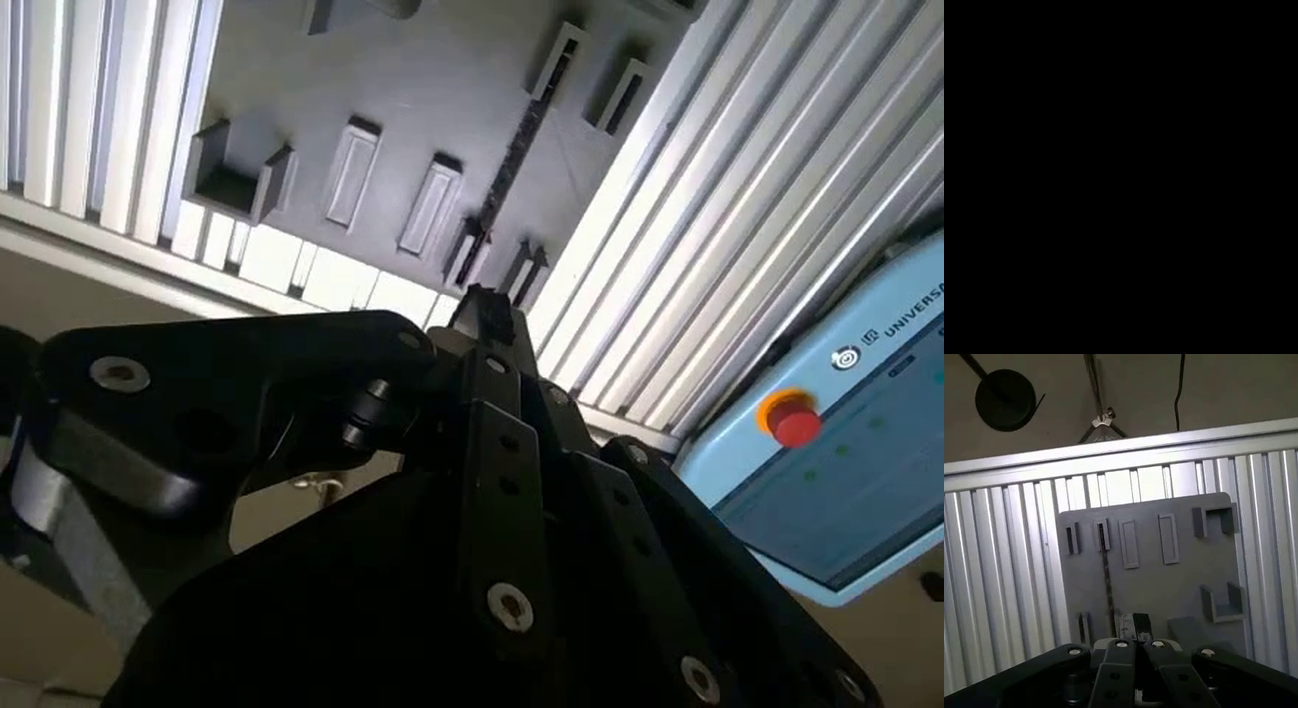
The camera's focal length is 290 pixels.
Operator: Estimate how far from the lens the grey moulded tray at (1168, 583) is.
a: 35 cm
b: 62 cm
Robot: a: 35 cm
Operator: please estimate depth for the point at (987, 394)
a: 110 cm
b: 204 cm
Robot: a: 110 cm
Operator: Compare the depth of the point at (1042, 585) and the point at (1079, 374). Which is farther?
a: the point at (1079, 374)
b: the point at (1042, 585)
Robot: a: the point at (1079, 374)
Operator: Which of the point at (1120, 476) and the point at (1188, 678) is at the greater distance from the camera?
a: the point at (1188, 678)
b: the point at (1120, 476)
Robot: b: the point at (1120, 476)
